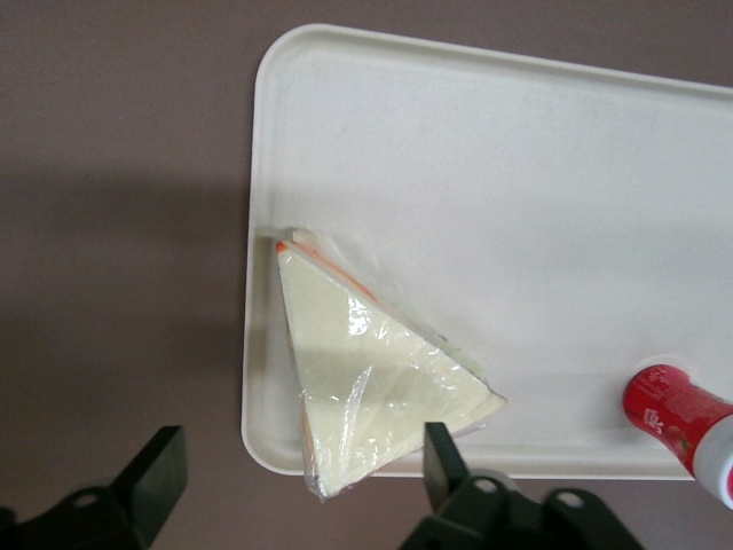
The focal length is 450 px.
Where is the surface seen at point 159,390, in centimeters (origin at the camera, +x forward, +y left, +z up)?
(27.8, 13.2, -6.9)

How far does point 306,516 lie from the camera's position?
1.034 feet

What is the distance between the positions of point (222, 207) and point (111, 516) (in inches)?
7.16

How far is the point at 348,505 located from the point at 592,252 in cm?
24.1

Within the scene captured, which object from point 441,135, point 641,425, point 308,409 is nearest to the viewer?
point 308,409

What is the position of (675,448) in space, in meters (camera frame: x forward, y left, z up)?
(0.271, -0.188, -0.103)

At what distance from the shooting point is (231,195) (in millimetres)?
252

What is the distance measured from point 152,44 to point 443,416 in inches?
9.92

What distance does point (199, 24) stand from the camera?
0.748 ft

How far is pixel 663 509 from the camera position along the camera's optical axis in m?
0.350

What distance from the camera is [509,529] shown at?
98 millimetres

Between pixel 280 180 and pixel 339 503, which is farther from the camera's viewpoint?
pixel 339 503

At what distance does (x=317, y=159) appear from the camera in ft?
0.825

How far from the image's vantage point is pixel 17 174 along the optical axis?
0.776 feet

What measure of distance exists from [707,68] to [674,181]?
6.6 cm

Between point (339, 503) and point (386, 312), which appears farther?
point (339, 503)

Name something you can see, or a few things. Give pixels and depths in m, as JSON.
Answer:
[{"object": "beige tray", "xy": [515, 172], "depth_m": 0.266}, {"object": "small red bottle", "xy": [675, 417], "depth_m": 0.273}, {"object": "sandwich", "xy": [367, 377], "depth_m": 0.237}]

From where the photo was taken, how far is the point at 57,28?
0.726ft
